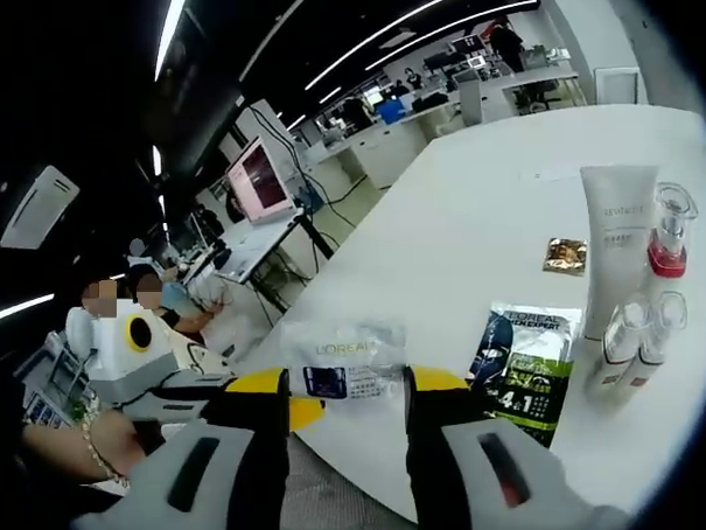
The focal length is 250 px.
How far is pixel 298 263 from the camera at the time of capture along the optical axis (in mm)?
2213

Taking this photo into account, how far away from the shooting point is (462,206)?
1.578 feet

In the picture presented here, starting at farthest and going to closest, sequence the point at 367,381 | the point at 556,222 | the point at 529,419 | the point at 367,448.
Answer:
the point at 556,222 → the point at 367,448 → the point at 529,419 → the point at 367,381

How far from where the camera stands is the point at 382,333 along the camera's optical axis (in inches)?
4.98

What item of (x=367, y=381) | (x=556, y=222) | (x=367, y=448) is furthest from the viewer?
(x=556, y=222)

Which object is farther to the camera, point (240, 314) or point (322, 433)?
point (240, 314)

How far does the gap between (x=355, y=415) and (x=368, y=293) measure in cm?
22.5

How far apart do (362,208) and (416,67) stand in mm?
4580

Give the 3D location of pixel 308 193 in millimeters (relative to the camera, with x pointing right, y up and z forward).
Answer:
(-734, 1194, 3948)

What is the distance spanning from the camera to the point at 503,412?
17.0 centimetres

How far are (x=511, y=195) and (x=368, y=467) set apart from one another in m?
0.509

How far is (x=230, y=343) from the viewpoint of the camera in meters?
1.446

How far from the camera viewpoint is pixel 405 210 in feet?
2.020

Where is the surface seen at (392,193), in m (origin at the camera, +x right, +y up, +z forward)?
(0.127, 0.229, 0.760)

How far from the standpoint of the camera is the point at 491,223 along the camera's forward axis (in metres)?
0.386

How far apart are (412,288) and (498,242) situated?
163 millimetres

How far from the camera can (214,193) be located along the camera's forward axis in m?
4.948

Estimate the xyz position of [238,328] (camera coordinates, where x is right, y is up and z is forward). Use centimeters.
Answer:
(-79.4, -44.6, 155.3)

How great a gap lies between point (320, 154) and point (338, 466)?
382.7 centimetres

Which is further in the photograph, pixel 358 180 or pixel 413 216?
pixel 358 180

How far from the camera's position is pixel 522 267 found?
0.284 metres

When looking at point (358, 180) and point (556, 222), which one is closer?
point (556, 222)

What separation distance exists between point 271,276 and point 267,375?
9.076ft
